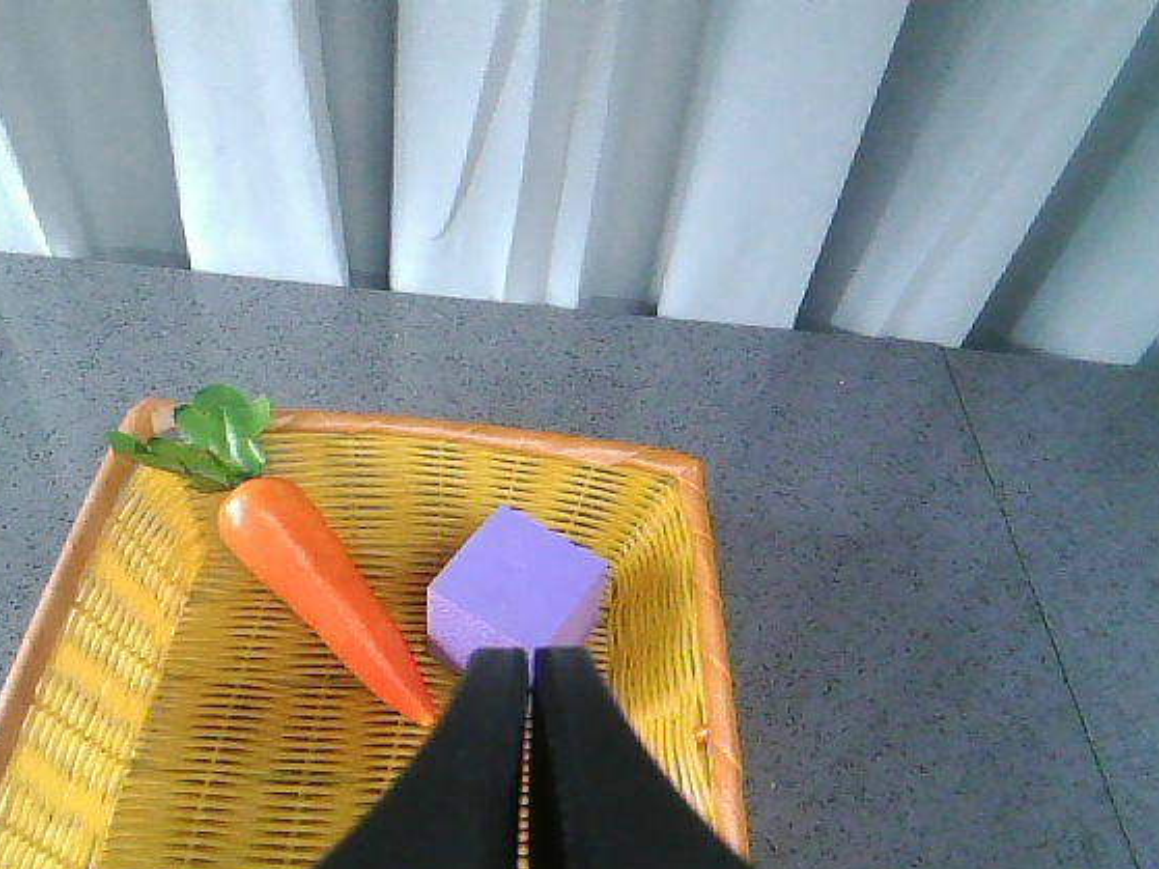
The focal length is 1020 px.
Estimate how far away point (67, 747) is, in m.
0.410
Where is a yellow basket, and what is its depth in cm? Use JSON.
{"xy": [183, 747], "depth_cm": 45.2}
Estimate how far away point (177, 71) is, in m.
0.571
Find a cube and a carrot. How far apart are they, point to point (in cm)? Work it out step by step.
Cube: pixel (519, 585), depth ≈ 45.6 cm
Carrot: pixel (274, 529), depth ≈ 46.5 cm
Difference in the image plane ≈ 11.4 cm
Depth difference = 46.5 - 45.6 = 0.9 cm
Straight-line distance = √(difference in the image plane² + depth difference²) = √(11.4² + 0.9²) = 11.4 cm
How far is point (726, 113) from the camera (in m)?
0.578
